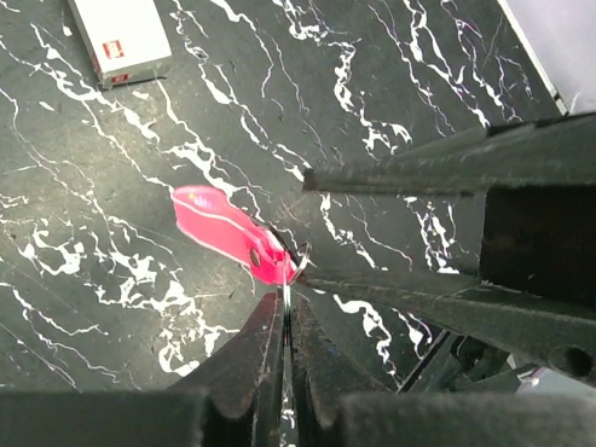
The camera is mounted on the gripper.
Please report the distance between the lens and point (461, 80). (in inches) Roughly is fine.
21 inches
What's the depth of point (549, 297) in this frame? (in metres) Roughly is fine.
0.16 metres
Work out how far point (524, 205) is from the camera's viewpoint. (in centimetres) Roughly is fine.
17 centimetres
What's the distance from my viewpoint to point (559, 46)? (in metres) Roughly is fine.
0.59 metres
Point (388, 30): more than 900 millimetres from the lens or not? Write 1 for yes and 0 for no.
0
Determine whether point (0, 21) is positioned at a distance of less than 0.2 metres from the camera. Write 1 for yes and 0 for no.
0
